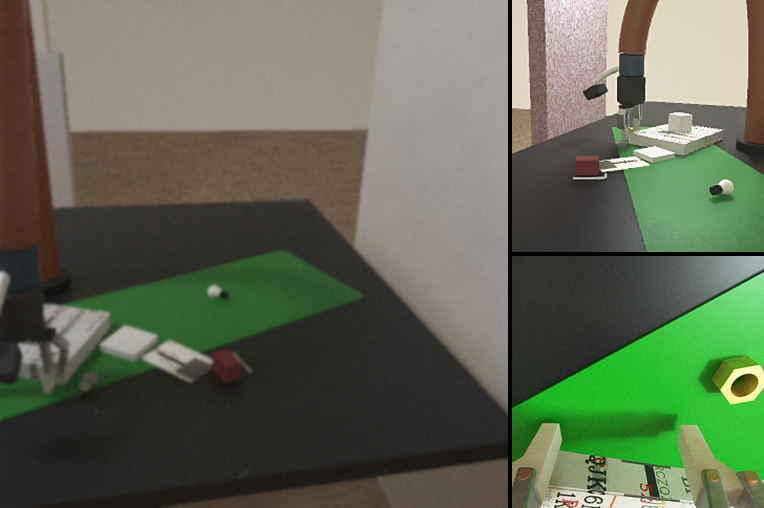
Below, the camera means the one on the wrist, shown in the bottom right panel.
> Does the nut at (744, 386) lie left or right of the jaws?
The answer is right.
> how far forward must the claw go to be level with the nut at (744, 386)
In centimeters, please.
Looks like 0.7 centimetres.
